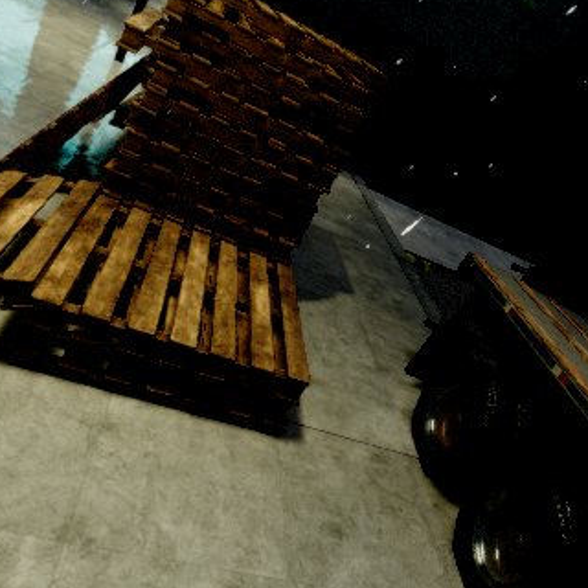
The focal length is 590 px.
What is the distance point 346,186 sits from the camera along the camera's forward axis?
12874mm

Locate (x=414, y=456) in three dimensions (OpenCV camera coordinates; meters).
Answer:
(1.09, 1.41, 5.29)

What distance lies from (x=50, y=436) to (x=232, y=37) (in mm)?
3474

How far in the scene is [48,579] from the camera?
3.21 m

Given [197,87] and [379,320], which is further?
[379,320]

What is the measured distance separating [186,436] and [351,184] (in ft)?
32.1

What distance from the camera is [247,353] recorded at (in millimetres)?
4913

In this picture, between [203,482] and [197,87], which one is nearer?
[203,482]

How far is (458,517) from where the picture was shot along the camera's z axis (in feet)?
15.0

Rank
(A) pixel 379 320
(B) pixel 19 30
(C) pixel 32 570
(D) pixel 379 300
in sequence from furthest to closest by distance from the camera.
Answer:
(B) pixel 19 30 > (D) pixel 379 300 > (A) pixel 379 320 > (C) pixel 32 570

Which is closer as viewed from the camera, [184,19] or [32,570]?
[32,570]

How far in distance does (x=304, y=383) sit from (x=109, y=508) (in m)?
1.49

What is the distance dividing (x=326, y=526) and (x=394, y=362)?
2.71 meters

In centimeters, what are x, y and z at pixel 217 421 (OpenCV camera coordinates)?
(-52, 91, 464)

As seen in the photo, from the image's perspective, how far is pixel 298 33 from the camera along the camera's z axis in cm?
521

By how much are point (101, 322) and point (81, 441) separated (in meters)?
0.73

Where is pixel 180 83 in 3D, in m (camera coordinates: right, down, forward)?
(-0.99, -1.92, 5.35)

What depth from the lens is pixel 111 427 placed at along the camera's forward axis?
13.7 ft

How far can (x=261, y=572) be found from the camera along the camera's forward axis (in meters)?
3.71

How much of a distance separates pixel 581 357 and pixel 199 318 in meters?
3.41

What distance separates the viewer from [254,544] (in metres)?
3.85

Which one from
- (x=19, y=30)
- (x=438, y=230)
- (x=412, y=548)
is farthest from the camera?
(x=438, y=230)

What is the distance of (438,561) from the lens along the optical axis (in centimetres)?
436
